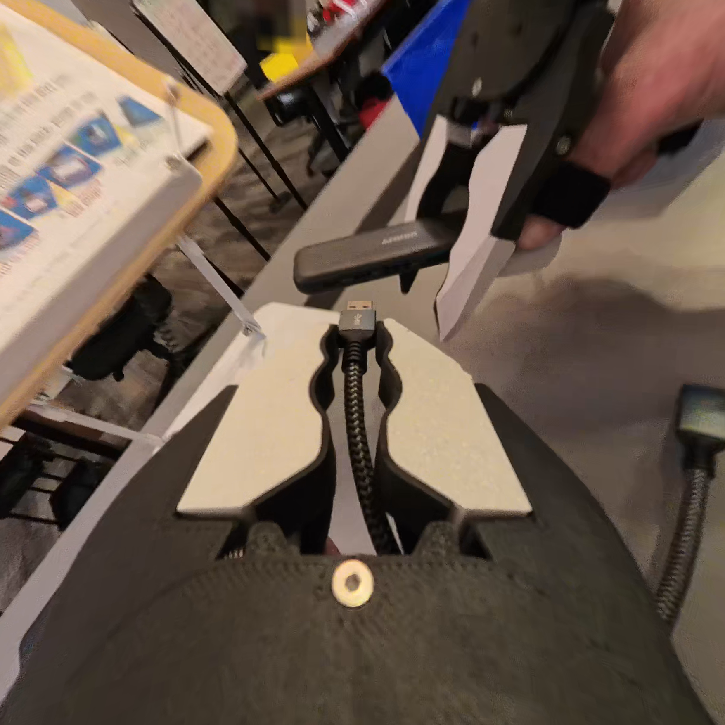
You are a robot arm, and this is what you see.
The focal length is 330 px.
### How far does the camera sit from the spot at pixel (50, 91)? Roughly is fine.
21 centimeters

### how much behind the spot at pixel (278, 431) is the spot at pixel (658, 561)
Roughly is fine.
6 centimeters

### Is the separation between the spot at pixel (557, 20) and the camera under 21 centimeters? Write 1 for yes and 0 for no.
1

